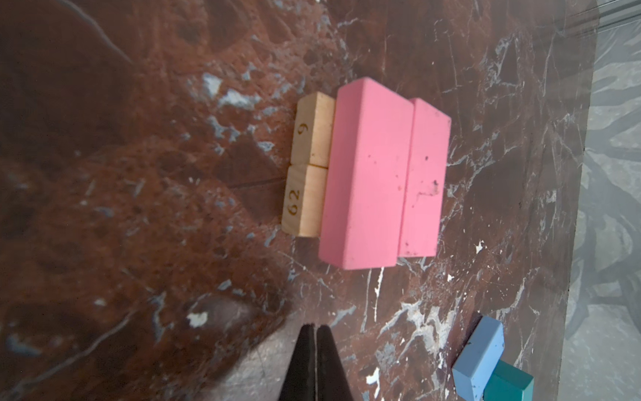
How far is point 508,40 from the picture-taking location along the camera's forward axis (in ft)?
0.723

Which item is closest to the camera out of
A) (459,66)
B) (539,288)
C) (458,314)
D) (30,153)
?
(30,153)

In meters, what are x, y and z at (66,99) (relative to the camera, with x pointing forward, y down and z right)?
(0.062, -0.024, -0.064)

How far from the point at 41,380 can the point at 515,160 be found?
1.097ft

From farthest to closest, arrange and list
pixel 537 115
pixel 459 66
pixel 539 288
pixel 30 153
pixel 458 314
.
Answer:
pixel 539 288
pixel 537 115
pixel 458 314
pixel 459 66
pixel 30 153

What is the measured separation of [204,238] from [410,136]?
0.084m

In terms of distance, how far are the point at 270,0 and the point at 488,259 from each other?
0.808 ft

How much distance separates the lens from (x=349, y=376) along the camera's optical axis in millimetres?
129

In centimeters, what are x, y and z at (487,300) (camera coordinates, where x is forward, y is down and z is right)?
(23.1, 8.7, 15.4)

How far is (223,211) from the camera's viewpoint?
86mm

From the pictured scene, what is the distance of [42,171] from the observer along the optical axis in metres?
0.061

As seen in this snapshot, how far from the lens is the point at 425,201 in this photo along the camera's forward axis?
107 millimetres

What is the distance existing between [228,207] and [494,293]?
26.5 centimetres

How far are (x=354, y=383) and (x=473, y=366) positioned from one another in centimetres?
11.9

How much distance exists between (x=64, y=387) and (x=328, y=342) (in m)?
0.073

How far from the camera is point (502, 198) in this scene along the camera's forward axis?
0.775 feet

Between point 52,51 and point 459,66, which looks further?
point 459,66

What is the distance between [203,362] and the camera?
0.086 meters

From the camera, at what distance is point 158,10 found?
0.235ft

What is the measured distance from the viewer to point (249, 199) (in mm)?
92

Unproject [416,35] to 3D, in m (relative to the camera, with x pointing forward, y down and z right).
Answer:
(0.143, -0.089, 0.056)

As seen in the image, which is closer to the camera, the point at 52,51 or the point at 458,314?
the point at 52,51

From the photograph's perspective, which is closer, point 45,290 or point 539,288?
point 45,290
